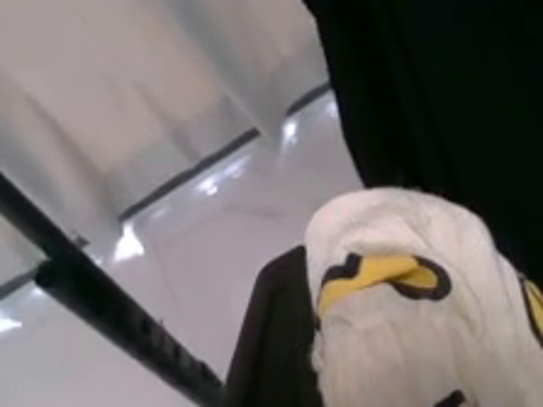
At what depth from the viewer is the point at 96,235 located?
5.061 ft

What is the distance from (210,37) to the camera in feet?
4.508

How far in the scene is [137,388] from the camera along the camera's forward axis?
1392mm

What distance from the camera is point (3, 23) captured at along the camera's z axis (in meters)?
1.189

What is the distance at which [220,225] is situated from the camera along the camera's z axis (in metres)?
1.540

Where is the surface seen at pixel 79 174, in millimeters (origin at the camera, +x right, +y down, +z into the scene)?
(-353, -50, 1452)

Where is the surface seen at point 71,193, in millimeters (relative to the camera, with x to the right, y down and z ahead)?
(-372, -15, 1470)

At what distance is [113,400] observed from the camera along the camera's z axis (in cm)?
139.8

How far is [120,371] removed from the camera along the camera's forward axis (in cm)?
142.6

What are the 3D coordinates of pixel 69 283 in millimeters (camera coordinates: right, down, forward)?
(-151, 61, 583)

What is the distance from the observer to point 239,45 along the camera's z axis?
142.8 centimetres

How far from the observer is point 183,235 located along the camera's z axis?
5.109 ft
